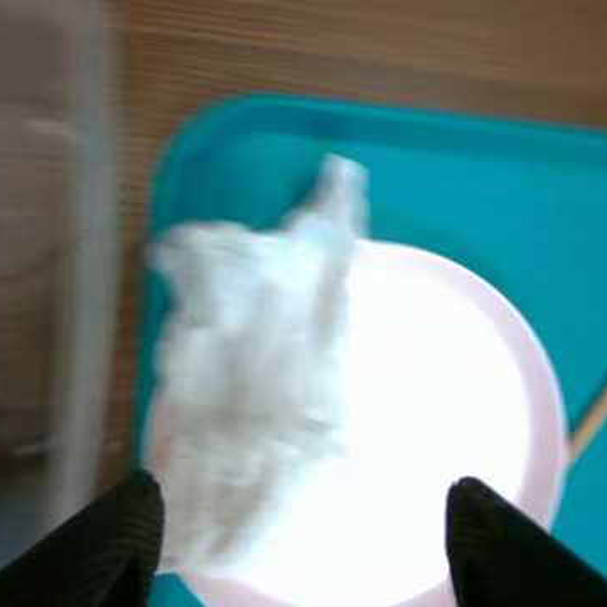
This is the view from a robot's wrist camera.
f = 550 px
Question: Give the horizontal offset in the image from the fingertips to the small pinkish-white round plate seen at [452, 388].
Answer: Right by 7.0 centimetres.

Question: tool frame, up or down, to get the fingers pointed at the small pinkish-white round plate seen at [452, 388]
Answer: Down.

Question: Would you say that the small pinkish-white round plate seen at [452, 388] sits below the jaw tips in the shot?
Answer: No.

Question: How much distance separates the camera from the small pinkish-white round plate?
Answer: Approximately 26.3 centimetres.

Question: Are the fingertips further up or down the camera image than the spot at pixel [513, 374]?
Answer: Down.

